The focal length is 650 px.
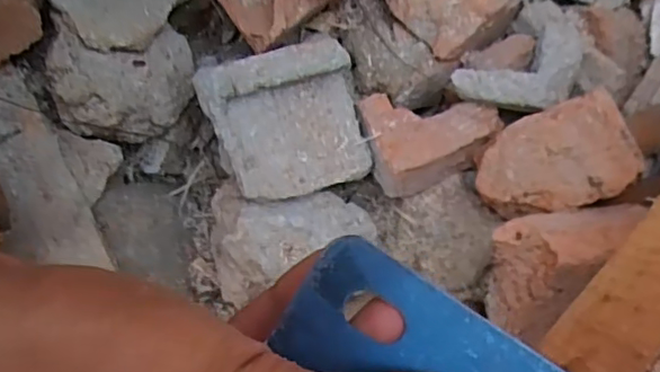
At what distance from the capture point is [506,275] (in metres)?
0.35

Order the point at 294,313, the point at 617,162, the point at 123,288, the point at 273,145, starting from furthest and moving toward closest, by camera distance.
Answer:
the point at 273,145 > the point at 617,162 > the point at 294,313 > the point at 123,288

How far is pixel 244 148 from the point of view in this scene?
14.63 inches

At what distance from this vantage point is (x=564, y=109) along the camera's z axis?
0.35 m

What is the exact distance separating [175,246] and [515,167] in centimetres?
22.2

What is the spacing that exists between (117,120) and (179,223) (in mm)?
83

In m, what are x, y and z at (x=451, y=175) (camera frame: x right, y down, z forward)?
(0.077, -0.007, 0.410)

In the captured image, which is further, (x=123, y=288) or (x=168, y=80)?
(x=168, y=80)

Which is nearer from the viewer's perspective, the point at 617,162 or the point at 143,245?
the point at 617,162

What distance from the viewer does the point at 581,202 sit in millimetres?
341

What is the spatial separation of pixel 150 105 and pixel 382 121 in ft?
0.46

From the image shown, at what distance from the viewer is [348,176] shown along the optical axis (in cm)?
38.5

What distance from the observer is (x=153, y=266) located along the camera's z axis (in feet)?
1.35

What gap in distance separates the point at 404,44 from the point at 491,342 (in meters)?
0.27

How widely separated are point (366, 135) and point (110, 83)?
152 millimetres

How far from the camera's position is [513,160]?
358 millimetres

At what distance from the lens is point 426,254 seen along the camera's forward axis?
421 millimetres

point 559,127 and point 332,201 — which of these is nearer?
point 559,127

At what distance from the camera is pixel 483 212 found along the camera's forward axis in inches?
15.78

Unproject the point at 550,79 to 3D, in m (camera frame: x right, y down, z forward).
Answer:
(0.124, -0.060, 0.365)

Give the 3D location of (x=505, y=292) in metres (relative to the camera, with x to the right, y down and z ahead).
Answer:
(0.097, 0.059, 0.360)

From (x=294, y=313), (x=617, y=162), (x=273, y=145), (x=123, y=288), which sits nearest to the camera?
(x=123, y=288)

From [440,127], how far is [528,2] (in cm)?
10.2
